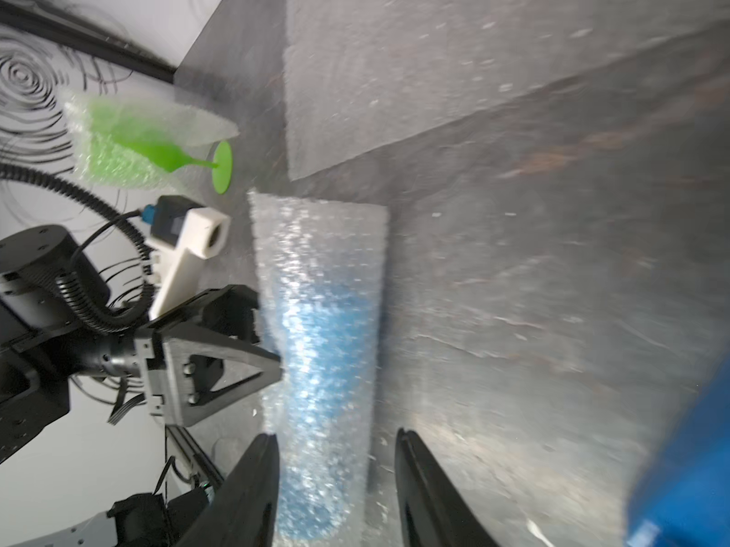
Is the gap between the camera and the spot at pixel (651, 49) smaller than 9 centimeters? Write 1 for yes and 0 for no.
0
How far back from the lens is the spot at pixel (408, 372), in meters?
0.235 meters
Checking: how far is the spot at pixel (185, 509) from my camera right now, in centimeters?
43.7 centimeters
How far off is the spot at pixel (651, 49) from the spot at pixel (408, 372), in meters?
0.207 meters
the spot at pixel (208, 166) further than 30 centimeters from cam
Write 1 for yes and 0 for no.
1
